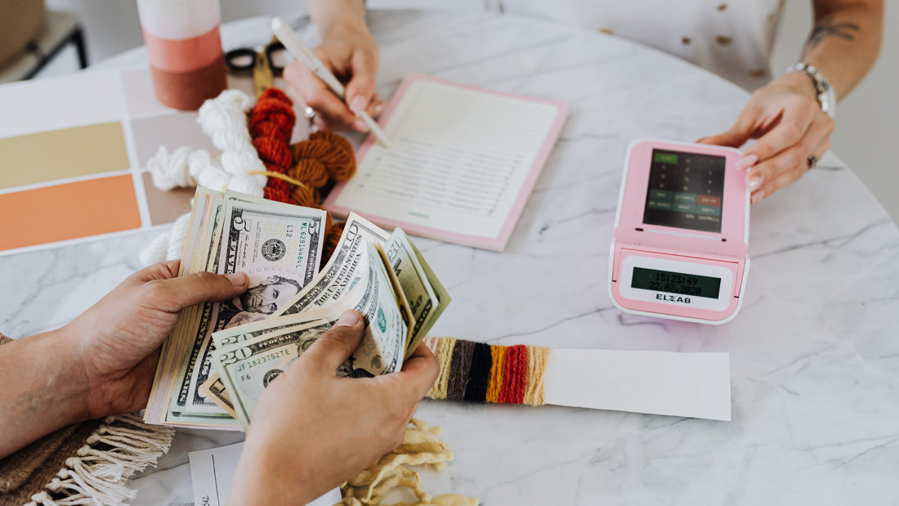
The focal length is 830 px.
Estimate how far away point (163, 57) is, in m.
0.669
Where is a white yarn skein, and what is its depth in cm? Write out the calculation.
Position in the image: (207, 167)
Edges: (145, 264), (250, 99)
Apparent size = √((250 − 145)² + (264 − 99)²) = 196 px
Actual size ≈ 14.6 cm
Depth = focal length × actual size / apparent size = 830 × 14.6 / 196 = 61.8 cm
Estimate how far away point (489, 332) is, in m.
0.563
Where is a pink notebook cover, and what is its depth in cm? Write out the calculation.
Position in the image: (447, 235)
Edges: (324, 206), (547, 157)
Apparent size = √((547 − 324)² + (206 − 157)²) = 228 px
Actual size ≈ 17.4 cm
Depth = focal length × actual size / apparent size = 830 × 17.4 / 228 = 63.3 cm
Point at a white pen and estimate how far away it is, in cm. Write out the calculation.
Position in the image: (320, 70)
Edges: (271, 20), (389, 146)
Apparent size = √((389 − 271)² + (146 − 20)²) = 173 px
Actual size ≈ 13.6 cm
Depth = focal length × actual size / apparent size = 830 × 13.6 / 173 = 65.2 cm
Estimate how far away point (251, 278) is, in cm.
52.4
